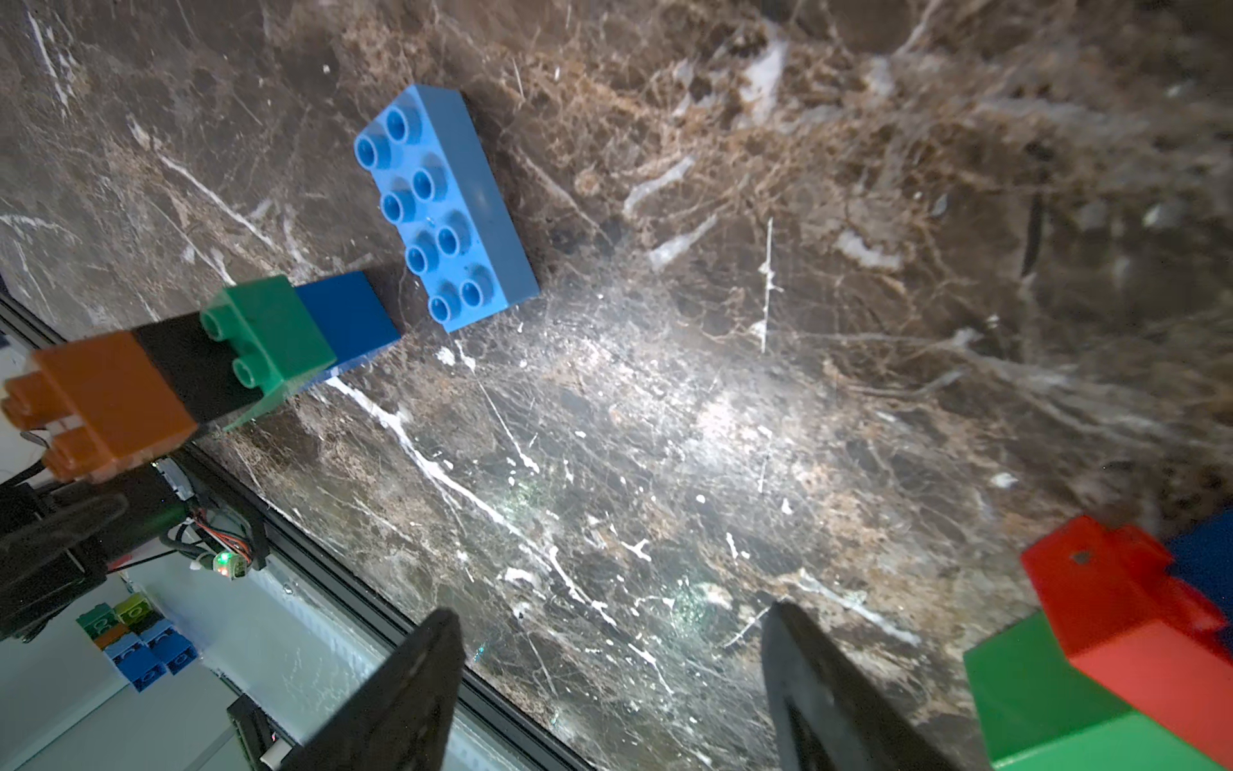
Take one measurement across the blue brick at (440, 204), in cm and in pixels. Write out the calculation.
Physical size ≈ 3.5 cm
Opposite edges: (395, 224), (495, 182)
Size in the image = sqrt((495 - 395)^2 + (224 - 182)^2) = 108 px
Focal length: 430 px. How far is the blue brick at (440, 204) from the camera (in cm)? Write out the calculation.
Distance = focal length * physical size / size in the image = 430 * 3.5 / 108 = 13.9 cm
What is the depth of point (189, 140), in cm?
20.5
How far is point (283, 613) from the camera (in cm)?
40.9
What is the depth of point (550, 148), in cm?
13.4
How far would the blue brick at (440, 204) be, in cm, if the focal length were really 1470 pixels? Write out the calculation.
Distance = focal length * physical size / size in the image = 1470 * 3.5 / 108 = 47.6 cm
